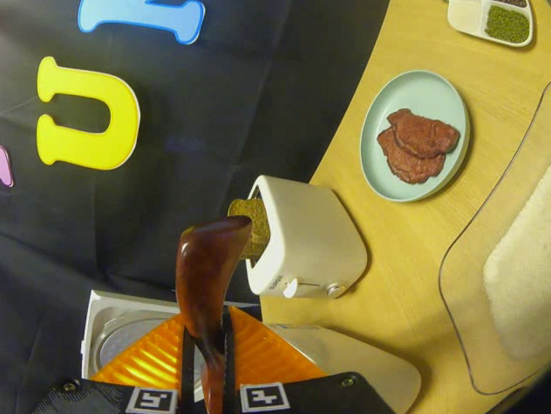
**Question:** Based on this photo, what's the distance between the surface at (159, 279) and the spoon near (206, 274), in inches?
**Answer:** 36.3in

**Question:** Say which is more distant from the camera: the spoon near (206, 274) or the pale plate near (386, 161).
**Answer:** The pale plate

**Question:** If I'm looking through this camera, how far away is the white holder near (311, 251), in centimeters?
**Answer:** 36.4cm

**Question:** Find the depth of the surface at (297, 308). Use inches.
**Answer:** 22.5in

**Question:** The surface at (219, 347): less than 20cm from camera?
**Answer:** Yes

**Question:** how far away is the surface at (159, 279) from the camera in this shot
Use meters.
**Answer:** 0.896m

